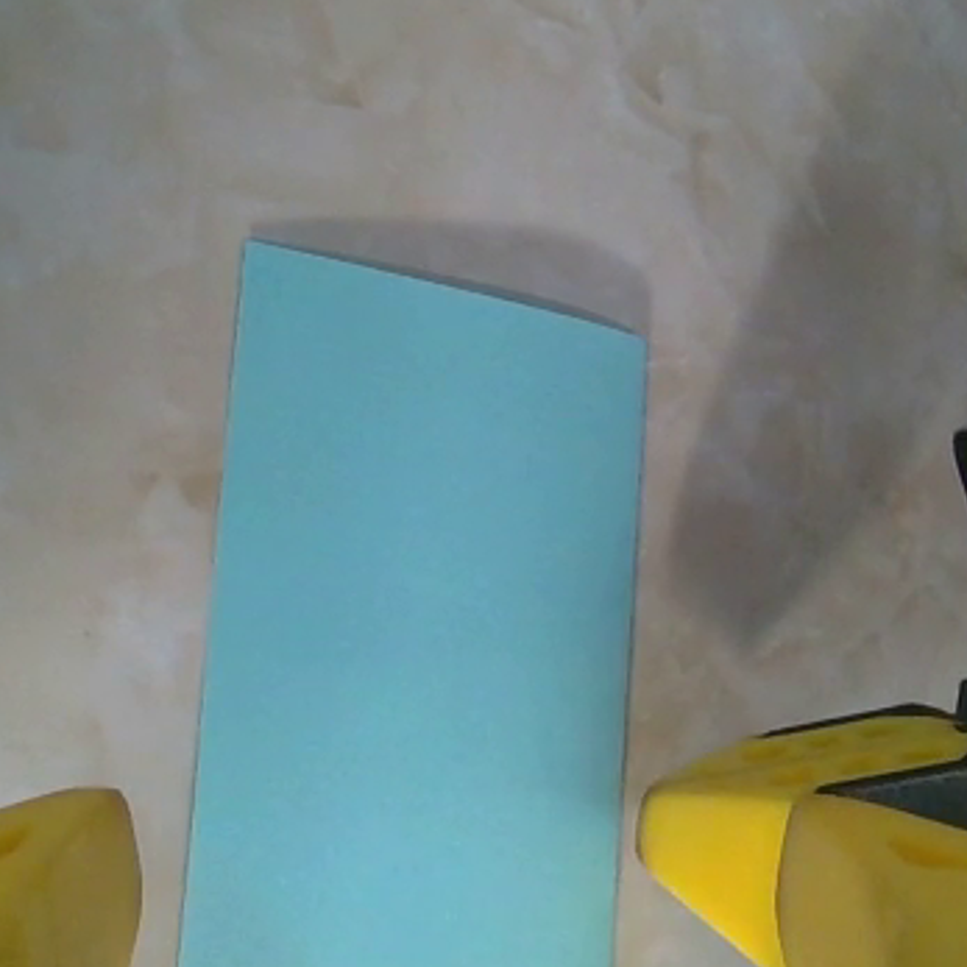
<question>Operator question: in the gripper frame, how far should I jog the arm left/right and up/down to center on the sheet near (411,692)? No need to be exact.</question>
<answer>1 cm to the left / 6 cm down.</answer>
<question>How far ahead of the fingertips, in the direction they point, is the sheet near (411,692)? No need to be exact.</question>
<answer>About 10 cm.</answer>
